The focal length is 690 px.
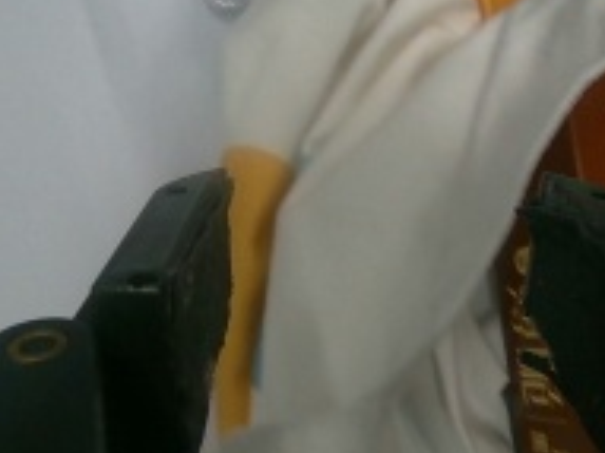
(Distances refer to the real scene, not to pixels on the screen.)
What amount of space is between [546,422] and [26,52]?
199 mm

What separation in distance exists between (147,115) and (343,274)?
10.0 centimetres

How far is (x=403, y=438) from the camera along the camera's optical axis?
0.225 meters

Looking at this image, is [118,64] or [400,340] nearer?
[400,340]

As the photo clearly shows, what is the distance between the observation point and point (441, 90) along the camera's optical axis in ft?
0.566

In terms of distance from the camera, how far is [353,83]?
195 mm

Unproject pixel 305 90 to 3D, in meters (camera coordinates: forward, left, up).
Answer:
(0.191, -0.001, 0.038)

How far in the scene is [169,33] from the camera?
23.3 cm

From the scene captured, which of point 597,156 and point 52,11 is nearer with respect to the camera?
point 597,156

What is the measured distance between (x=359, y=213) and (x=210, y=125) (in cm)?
8.4

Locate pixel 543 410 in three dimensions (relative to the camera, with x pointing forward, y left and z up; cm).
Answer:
(21.0, -7.3, -5.5)

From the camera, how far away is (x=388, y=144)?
0.172 meters

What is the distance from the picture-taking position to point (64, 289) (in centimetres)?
21.4

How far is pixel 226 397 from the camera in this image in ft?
0.630

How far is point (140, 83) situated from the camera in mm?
228

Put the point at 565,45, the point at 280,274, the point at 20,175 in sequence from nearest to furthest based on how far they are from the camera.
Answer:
the point at 565,45
the point at 280,274
the point at 20,175

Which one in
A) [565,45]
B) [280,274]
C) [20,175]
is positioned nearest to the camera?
[565,45]

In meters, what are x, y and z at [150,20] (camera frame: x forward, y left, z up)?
(0.232, 0.052, 0.070)

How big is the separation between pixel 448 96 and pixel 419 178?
24mm

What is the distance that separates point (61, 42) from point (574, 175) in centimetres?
16.5

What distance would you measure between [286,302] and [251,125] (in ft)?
0.168

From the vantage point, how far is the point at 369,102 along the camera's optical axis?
19.5cm

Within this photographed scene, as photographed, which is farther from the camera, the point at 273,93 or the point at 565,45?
the point at 273,93
